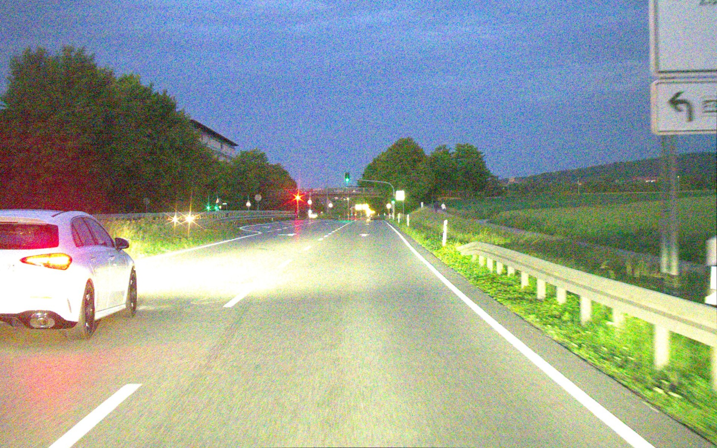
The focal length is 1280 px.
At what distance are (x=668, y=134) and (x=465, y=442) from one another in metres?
7.17

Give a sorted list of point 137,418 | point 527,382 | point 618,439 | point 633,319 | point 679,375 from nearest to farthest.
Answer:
point 618,439 → point 137,418 → point 527,382 → point 679,375 → point 633,319

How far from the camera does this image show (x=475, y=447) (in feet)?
26.2

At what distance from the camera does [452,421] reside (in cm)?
899

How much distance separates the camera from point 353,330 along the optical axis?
50.1 ft

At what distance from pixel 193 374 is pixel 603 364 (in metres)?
3.98

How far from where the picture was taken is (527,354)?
1304 cm

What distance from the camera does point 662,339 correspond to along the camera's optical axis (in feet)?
40.8

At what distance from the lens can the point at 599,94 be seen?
576 inches

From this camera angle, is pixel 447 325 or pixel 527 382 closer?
pixel 527 382

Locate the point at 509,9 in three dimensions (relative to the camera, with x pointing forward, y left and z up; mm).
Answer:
(14582, -1750, 2374)

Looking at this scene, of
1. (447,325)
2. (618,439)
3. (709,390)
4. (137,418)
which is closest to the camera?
(618,439)

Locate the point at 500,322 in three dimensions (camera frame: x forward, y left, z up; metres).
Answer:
(16.62, -1.88, -1.32)

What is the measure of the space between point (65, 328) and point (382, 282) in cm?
1283

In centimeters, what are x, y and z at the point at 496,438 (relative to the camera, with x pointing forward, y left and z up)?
(840, -92, -143)

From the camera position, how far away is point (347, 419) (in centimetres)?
901

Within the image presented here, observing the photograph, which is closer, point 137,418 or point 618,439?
point 618,439

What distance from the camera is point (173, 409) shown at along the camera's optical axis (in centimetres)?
953

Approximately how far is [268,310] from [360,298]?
8.99 ft

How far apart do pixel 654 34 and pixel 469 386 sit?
553 cm

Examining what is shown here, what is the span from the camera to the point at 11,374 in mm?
11231

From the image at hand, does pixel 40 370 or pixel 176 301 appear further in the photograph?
pixel 176 301

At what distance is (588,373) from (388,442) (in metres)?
3.81
